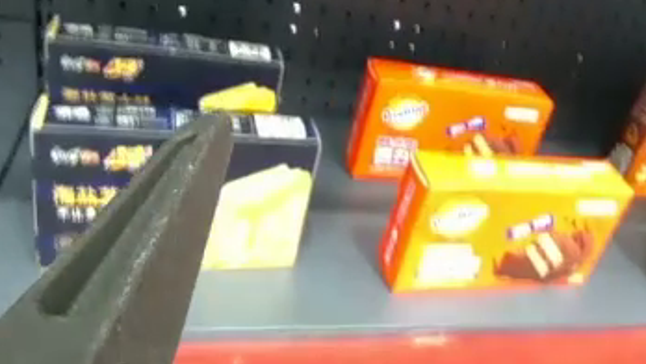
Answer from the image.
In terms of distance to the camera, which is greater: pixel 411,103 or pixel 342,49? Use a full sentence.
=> Checking pixel 411,103 against pixel 342,49, the farther from the camera turns out to be pixel 342,49.
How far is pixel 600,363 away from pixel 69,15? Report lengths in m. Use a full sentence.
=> The direct distance between pixel 600,363 and pixel 69,15 works out to 0.511 meters.
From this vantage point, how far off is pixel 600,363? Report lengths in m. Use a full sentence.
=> From the lens, pixel 600,363 is about 0.455 meters away.
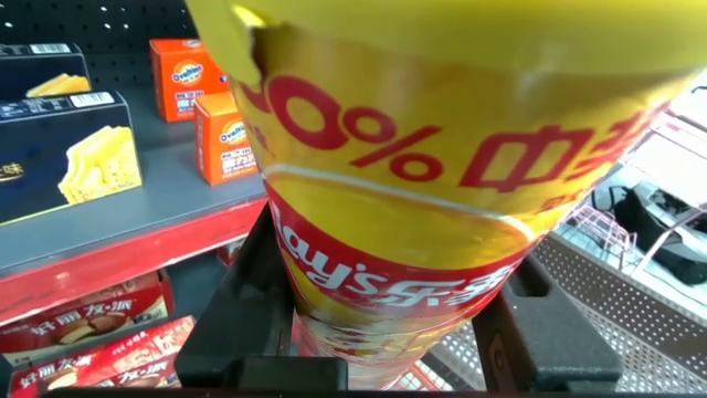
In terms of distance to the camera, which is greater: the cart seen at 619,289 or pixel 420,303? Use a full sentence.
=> Checking the cart seen at 619,289 against pixel 420,303, the farther from the camera turns out to be the cart seen at 619,289.
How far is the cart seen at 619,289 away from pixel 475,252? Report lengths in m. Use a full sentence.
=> The direct distance between the cart seen at 619,289 and pixel 475,252 works out to 0.656 meters.
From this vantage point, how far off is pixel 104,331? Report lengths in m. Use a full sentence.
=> From the lens, pixel 104,331 is about 0.624 meters away.
